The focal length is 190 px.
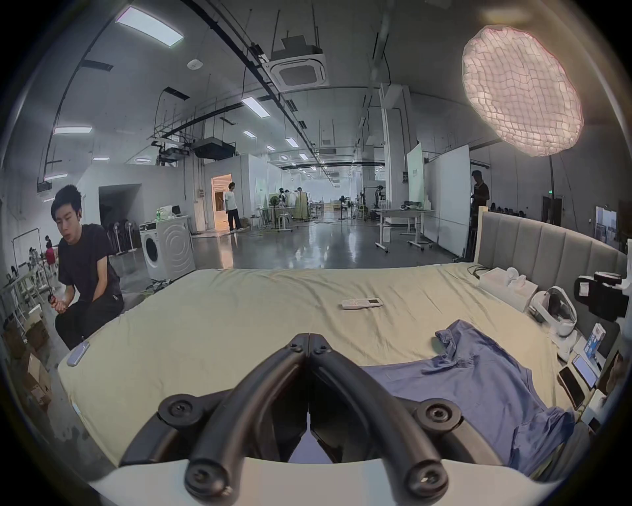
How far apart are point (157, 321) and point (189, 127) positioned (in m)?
7.689

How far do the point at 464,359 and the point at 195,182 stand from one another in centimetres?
840.7

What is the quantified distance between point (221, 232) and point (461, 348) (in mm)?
7022

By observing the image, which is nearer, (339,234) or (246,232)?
(339,234)

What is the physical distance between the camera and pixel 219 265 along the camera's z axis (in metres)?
2.973

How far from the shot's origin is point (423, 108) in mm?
4503

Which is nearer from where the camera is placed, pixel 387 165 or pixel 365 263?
pixel 365 263

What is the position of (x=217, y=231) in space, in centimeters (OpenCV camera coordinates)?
(-382.8, -86.6, 655.5)

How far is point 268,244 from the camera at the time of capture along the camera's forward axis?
13.834ft

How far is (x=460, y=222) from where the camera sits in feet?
7.843

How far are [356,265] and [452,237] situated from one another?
1841 mm

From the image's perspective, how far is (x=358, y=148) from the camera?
6.727 meters

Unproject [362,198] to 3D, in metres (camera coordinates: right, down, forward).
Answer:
(1.707, -2.038, 6.520)

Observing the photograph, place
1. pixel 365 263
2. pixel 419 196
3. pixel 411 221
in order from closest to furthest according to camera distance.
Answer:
pixel 365 263
pixel 419 196
pixel 411 221

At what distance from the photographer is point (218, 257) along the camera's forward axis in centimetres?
347.9

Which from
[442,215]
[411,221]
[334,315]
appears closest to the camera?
[334,315]

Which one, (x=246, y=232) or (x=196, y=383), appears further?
(x=246, y=232)

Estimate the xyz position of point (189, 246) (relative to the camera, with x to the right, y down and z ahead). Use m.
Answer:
(-1.871, -0.112, 2.357)

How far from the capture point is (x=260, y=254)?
352.6 centimetres

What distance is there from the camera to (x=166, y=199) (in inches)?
213.28

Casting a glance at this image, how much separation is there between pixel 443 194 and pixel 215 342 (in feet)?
12.738

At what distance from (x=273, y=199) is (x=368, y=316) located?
6.577m

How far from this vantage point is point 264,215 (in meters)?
6.632
